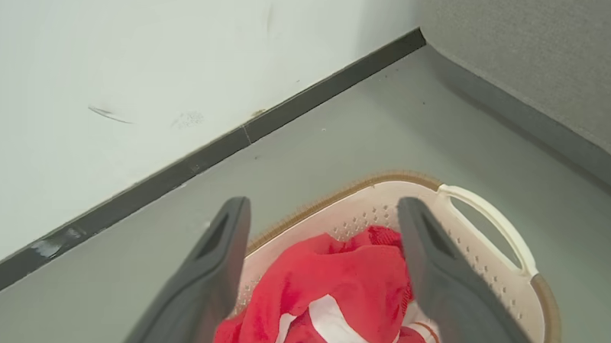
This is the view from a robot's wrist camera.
1. Find the distance between the clothing located at [344, 291] and the camera. Tell me briefly.
12.3 in, roughly.
2. Say the depth of pixel [15, 245]. Answer in a sentence.
It's about 22.7 in away.
3. Find the distance between pixel [596, 31] and the camera. Tell me briefly.
Looks like 13.4 in.
4. From the camera's point of view, is pixel [40, 71] or pixel [142, 168] farther away? Tell me briefly.
Looks like pixel [142, 168].
